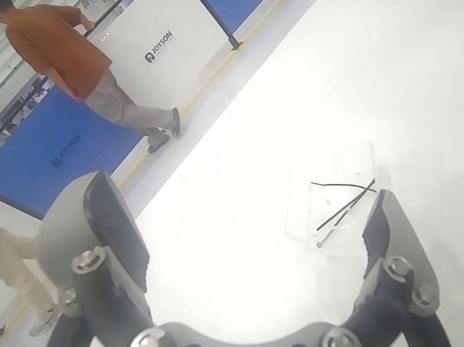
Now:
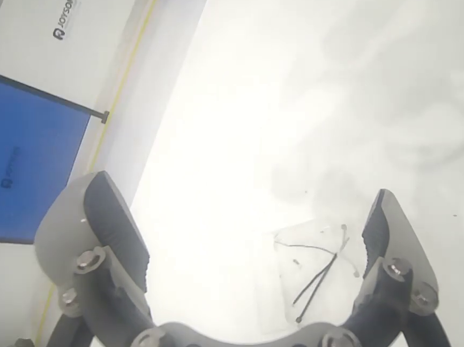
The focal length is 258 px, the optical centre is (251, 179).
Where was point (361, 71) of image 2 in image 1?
[413, 63]
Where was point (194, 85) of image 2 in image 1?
[265, 80]
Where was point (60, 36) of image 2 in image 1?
[150, 59]
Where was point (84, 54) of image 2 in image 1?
[163, 80]
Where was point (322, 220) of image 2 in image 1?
[360, 163]
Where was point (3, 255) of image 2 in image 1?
[25, 226]
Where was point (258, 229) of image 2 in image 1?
[296, 175]
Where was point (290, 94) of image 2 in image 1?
[349, 81]
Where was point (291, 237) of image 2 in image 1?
[327, 179]
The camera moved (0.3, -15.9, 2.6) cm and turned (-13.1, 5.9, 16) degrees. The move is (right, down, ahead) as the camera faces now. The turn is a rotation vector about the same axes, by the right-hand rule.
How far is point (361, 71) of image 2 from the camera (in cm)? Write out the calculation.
Same point in image 1: (413, 63)
Lens distortion: too large to triangulate
Depth ≈ 27.5 cm
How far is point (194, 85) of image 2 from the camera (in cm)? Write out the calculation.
Same point in image 1: (265, 80)
Lens distortion: small
With the camera's turn undone = (265, 80) rotated by (13.1, -5.9, -16) degrees = (198, 8)
Parallax in y = 8 − 85 = -77 px
Pixels from centre = 8 − 179 = -171 px
Depth = (focal length × move down − pixels from centre × move ahead) ÷ parallax = (258 × (-15.9) − (-171) × 2.6) ÷ (-77) = (-4102.2 − (-444.6)) ÷ (-77) = -3657.6 ÷ (-77) = 47.5 cm
